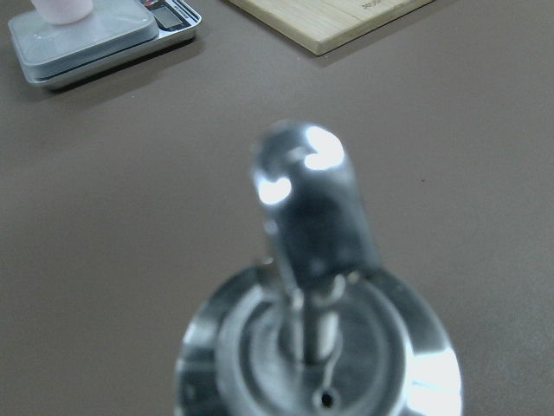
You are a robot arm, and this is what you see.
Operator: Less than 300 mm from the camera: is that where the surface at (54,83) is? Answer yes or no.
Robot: no
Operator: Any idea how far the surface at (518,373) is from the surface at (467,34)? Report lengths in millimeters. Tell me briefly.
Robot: Close to 362 mm.
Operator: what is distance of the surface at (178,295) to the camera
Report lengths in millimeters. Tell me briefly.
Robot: 266 mm.
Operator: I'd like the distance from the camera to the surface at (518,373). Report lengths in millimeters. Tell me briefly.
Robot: Maybe 217 mm.
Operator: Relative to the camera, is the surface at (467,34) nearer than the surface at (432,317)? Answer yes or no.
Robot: no
